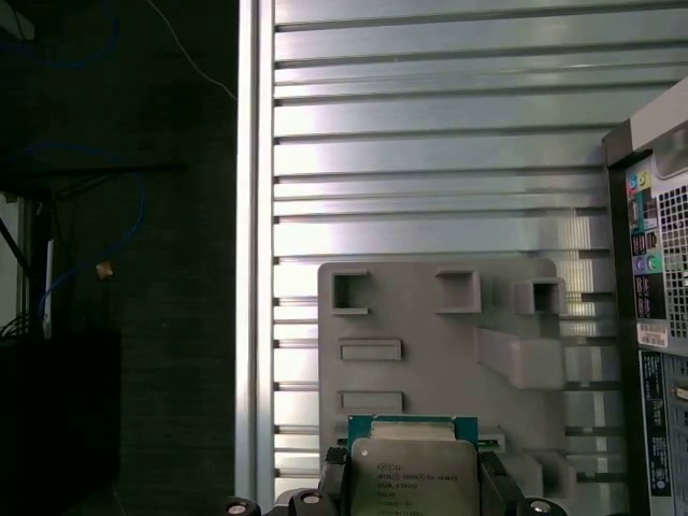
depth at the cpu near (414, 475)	6.0 inches.
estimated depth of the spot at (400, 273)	15.5 inches.
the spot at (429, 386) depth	15.4 inches.
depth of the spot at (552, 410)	15.1 inches.
